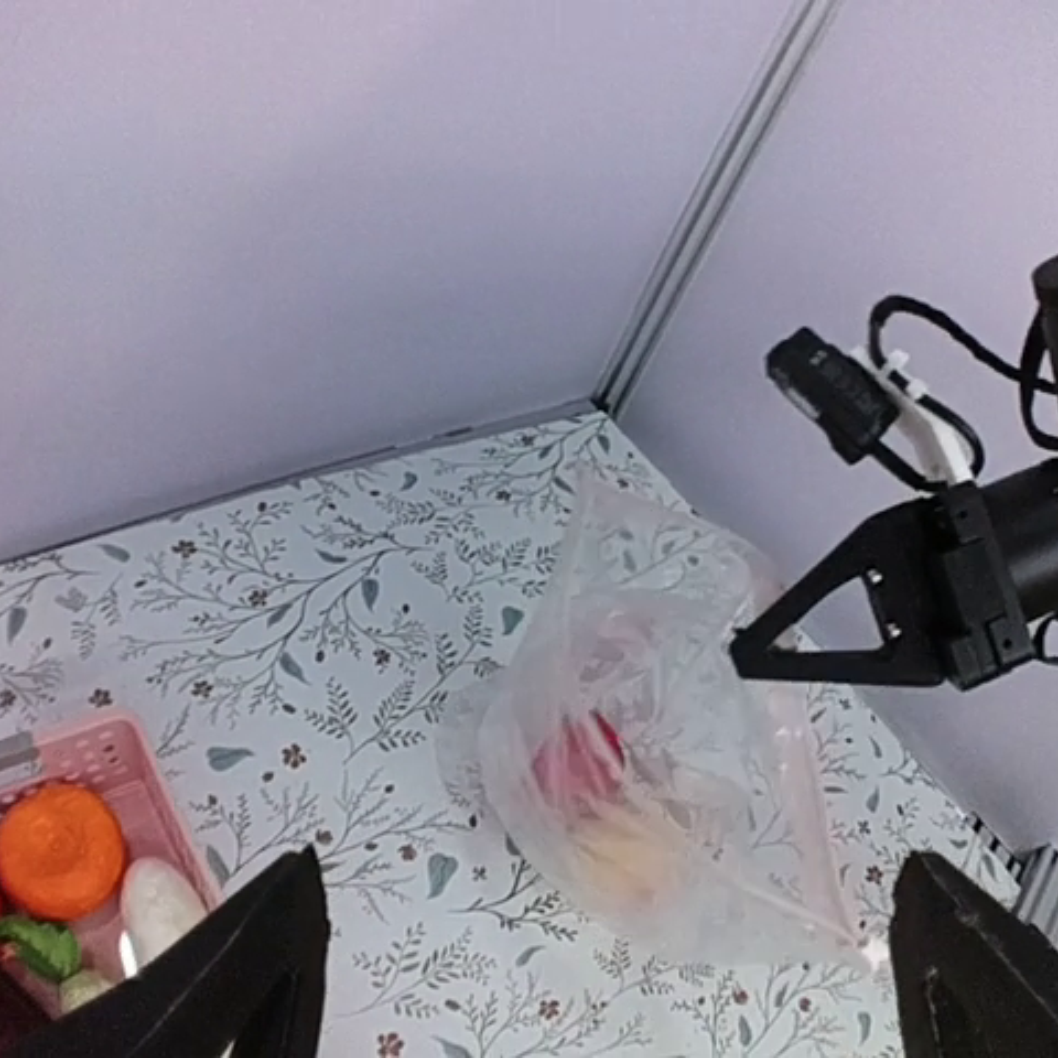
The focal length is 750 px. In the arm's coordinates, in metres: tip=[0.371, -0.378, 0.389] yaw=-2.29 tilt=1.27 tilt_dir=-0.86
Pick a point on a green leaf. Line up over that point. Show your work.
Green leaf: pixel (45, 946)
Spot straight below the gripper: (341, 1047)
Offset right in the image ≈ -0.175 m
Offset up in the image ≈ 0.007 m
Image right, in the arm's axes = (cos(yaw), sin(yaw)) = (cos(-2.29), sin(-2.29)) = (-0.659, -0.752)
Image up, in the arm's axes = (-sin(yaw), cos(yaw)) = (0.752, -0.659)
Move = offset right × image right + offset up × image up = -0.175 × (-0.659, -0.752) + 0.007 × (0.752, -0.659) = (0.121, 0.127) m
New position = tip + move = (0.371, -0.378) + (0.121, 0.127) = (0.492, -0.251) m
Distance to move = √(0.121² + 0.127²) = 0.175 m
Lined up already (within 0.02 m)? 0.175 ≥ 0.02, so no
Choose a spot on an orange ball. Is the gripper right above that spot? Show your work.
Orange ball: pixel (58, 843)
Spot straight below the gripper: (341, 1047)
Offset right in the image ≈ -0.179 m
Offset up in the image ≈ 0.064 m
Image right, in the arm's axes = (cos(yaw), sin(yaw)) = (cos(-2.29), sin(-2.29)) = (-0.659, -0.752)
Image up, in the arm's axes = (-sin(yaw), cos(yaw)) = (0.752, -0.659)
Move = offset right × image right + offset up × image up = -0.179 × (-0.659, -0.752) + 0.064 × (0.752, -0.659) = (0.166, 0.092) m
New position = tip + move = (0.371, -0.378) + (0.166, 0.092) = (0.537, -0.286) m
Distance to move = √(0.166² + 0.092²) = 0.190 m
Lined up (within 0.02 m)? 0.190 ≥ 0.02, so no
